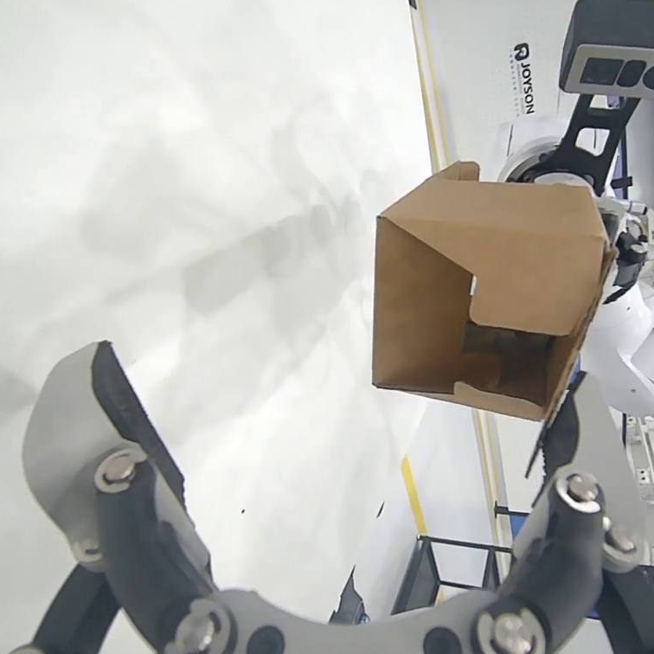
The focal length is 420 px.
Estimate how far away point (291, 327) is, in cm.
31.2
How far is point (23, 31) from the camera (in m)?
0.148
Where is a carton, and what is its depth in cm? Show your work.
Position in the image: (488, 263)
Edge pixels: (375, 265), (595, 311)
Size in the image = √((595 − 375)² + (311 − 265)²) = 225 px
Actual size ≈ 8.1 cm
Distance = focal length × actual size / size in the image = 420 × 8.1 / 225 = 15.1 cm
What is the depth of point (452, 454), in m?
2.847
